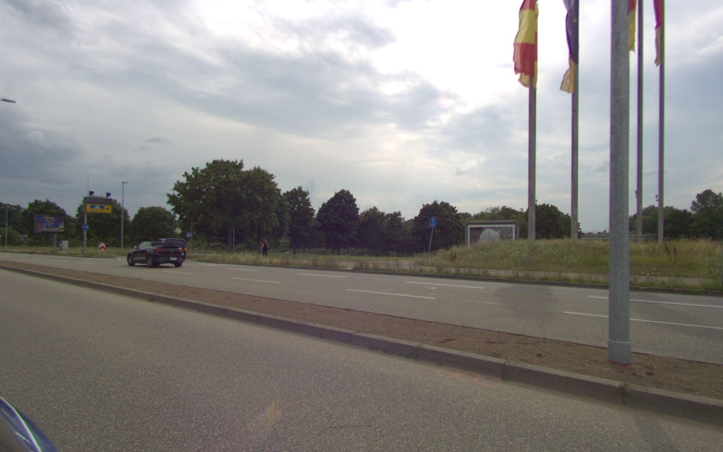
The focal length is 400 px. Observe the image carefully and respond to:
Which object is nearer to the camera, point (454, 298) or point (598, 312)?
point (598, 312)

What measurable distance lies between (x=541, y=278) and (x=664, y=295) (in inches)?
161

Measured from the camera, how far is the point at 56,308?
28.5 ft

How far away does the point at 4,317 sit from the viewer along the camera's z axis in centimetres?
771

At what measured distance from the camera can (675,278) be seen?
52.7 feet

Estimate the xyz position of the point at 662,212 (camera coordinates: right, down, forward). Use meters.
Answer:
(19.70, -0.87, 27.30)

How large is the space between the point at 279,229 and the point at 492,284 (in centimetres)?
4950

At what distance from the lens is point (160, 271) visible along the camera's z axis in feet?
68.7

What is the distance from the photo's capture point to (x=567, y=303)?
32.4 feet

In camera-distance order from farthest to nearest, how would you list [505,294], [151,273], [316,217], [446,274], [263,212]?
[316,217], [263,212], [151,273], [446,274], [505,294]

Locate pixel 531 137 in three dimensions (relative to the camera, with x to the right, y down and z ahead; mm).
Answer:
(11995, -6063, 29123)

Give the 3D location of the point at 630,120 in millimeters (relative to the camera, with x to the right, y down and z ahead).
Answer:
(2673, -1022, 4123)

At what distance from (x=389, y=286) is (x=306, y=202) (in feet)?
196

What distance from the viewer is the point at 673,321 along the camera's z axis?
25.2 ft

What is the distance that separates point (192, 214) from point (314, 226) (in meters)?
28.0

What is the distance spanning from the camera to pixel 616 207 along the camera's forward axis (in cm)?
414

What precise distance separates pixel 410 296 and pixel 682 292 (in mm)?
8708

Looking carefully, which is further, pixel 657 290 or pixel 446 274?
pixel 446 274

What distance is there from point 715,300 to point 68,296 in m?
17.5

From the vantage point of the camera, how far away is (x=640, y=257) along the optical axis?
20.0 meters

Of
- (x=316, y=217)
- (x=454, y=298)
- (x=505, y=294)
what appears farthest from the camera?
(x=316, y=217)

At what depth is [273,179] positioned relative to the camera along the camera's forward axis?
56.8m

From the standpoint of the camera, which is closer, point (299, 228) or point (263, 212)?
point (263, 212)
